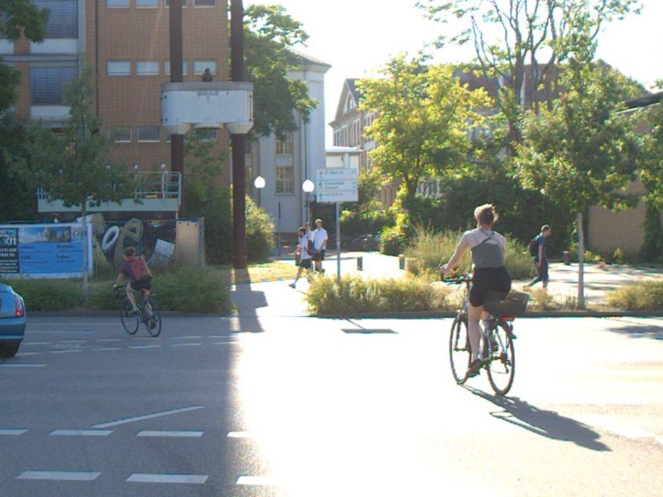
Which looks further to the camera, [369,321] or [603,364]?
[369,321]

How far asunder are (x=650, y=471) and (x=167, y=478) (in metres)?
3.00

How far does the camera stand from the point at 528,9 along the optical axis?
57.9 m

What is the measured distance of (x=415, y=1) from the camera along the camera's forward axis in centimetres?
5835

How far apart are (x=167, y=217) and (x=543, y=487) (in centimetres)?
3431

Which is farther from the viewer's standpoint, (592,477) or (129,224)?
(129,224)

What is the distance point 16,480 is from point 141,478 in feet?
2.51

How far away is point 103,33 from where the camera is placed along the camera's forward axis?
67.3m

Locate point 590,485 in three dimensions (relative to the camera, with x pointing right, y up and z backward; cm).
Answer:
(150, -131, -732)

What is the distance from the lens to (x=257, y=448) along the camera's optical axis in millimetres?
8535

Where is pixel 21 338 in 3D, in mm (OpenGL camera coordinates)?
(-4241, -1183, -16286)

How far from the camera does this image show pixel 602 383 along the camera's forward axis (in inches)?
502

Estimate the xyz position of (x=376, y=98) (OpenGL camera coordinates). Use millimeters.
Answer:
(2482, 8006, -68528)

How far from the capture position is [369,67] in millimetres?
68144

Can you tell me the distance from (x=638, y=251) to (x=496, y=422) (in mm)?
39215

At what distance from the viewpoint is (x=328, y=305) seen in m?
29.2

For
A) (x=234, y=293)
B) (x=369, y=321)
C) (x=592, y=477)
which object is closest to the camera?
(x=592, y=477)

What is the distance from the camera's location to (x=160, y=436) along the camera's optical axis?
8.95m

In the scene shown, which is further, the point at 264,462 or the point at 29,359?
the point at 29,359

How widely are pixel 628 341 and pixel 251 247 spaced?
1383 inches

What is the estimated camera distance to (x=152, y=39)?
222ft

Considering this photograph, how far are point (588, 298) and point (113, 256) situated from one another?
1676 centimetres

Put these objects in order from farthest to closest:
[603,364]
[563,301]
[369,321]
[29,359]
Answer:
[563,301] > [369,321] > [29,359] > [603,364]
